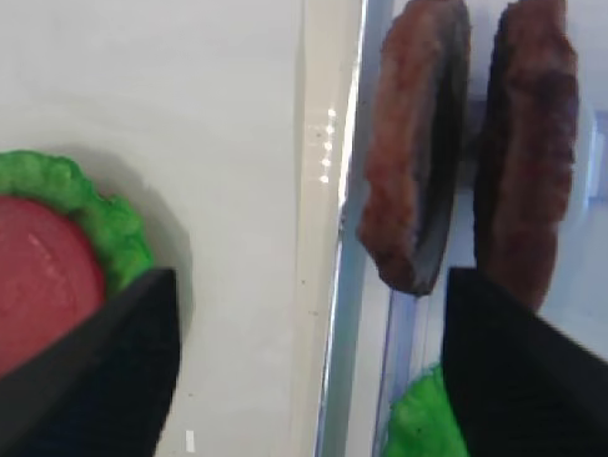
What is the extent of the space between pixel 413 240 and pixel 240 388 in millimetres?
142

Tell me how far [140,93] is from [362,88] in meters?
0.09

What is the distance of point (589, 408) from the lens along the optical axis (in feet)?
0.23

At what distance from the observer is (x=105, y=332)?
9.3 centimetres

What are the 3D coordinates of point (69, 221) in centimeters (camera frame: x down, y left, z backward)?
(-0.3, 9.1, -23.8)

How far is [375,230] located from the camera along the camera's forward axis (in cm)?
15.2

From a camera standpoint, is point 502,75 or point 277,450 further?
point 277,450

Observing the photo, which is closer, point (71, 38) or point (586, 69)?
point (586, 69)

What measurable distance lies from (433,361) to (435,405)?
0.02 metres

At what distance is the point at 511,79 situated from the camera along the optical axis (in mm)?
138

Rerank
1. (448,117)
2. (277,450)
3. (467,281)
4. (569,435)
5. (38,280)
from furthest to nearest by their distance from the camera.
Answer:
(277,450)
(38,280)
(448,117)
(467,281)
(569,435)

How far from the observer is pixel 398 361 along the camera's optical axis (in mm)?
250

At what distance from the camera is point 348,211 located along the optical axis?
0.24 m

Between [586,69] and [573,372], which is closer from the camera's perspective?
[573,372]

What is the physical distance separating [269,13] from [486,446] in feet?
0.60

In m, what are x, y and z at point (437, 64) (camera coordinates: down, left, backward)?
(-0.040, -0.033, -0.147)

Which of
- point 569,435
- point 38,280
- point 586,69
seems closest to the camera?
point 569,435

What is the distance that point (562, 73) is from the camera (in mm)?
135

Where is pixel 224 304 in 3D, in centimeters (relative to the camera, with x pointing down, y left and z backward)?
(3.1, 3.3, -25.9)

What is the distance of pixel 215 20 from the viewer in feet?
0.79

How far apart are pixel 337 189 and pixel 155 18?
0.334ft

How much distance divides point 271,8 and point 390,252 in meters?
0.13

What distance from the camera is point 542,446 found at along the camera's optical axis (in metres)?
0.08
